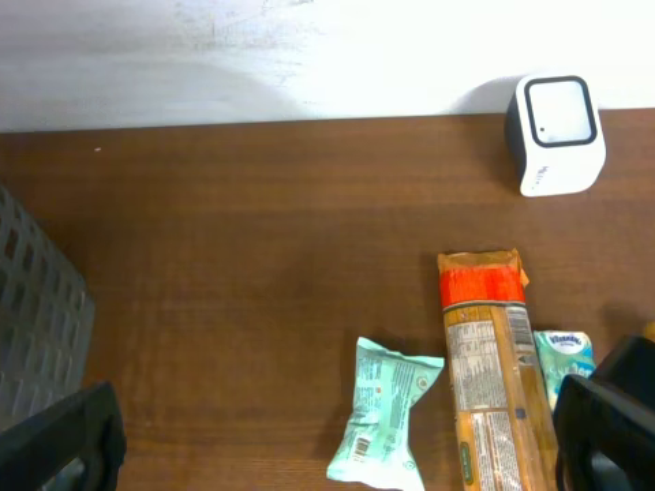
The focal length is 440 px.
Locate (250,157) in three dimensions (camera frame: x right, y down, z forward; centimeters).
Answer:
(-10.3, -11.9, 60.3)

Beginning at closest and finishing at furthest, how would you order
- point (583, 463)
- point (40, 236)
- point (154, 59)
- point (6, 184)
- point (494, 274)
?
point (583, 463), point (40, 236), point (494, 274), point (154, 59), point (6, 184)

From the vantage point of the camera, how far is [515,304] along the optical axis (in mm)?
436

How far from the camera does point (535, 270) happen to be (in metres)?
0.489

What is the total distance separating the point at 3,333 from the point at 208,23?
1.239 feet

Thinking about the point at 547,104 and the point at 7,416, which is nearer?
the point at 7,416

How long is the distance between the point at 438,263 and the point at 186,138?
39.1 cm

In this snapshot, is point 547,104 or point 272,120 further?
point 272,120

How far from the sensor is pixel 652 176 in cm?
53.7

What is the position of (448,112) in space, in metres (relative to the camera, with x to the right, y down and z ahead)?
(0.169, -0.185, 0.611)

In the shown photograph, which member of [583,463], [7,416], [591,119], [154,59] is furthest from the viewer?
[154,59]

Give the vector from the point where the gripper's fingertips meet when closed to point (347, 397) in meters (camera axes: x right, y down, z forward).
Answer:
(0.018, 0.118, 0.345)

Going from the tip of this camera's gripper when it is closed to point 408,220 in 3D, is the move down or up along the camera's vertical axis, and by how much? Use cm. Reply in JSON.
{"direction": "up", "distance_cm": 6.5}

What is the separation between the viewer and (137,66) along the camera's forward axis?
1.847 ft

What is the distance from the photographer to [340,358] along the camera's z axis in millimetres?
460

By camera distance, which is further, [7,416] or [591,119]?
[591,119]

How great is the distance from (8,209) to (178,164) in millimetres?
276

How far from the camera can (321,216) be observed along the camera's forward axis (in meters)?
0.548

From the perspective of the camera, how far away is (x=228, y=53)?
1.782ft

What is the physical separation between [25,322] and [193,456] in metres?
0.191

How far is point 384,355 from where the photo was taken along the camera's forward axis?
0.421 metres

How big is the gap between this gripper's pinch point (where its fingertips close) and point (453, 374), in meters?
0.351

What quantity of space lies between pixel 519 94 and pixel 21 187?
655 mm

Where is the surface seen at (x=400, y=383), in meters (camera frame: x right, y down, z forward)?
(0.068, 0.128, 0.406)

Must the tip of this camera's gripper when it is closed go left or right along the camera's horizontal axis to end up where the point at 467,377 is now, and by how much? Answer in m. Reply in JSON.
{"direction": "right", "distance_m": 0.128}

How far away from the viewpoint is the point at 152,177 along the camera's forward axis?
0.599 metres

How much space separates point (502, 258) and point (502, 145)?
0.624 feet
